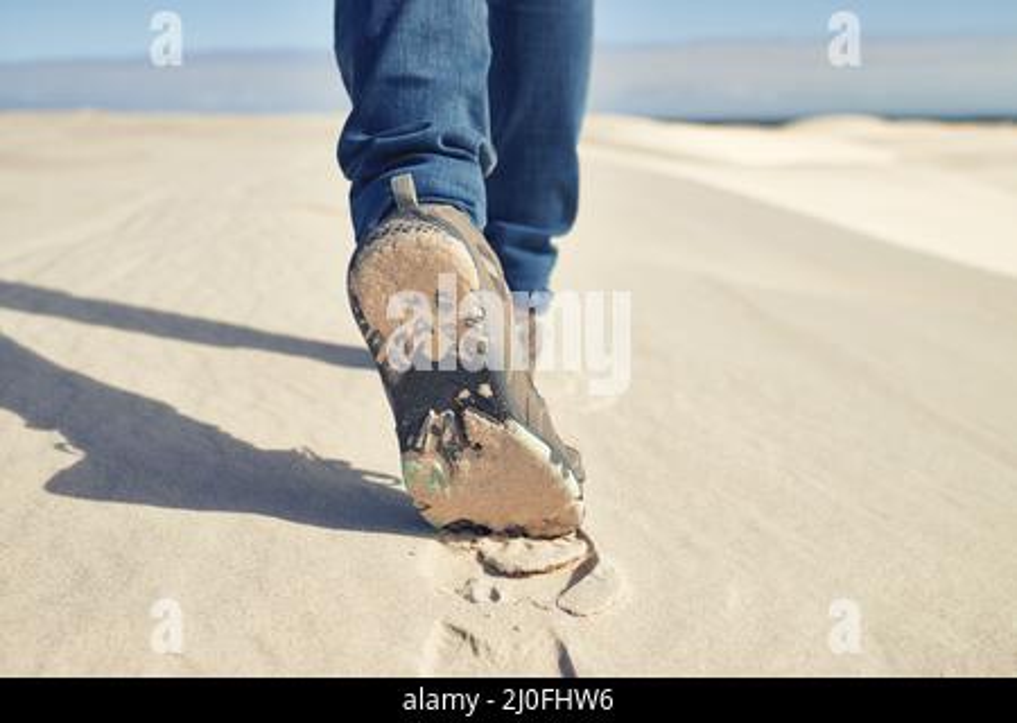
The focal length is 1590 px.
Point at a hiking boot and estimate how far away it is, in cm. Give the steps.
Location: (448, 392)
Endpoints: (394, 179), (520, 532)
Size in pixels = √((520 - 394)² + (532 - 179)²) = 375 px
Actual size ≈ 27.0 cm
Depth = focal length × actual size / size in pixels = 1590 × 27.0 / 375 = 114.5 cm
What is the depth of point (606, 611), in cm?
111.7
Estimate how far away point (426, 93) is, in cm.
115.6
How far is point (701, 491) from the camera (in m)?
1.358
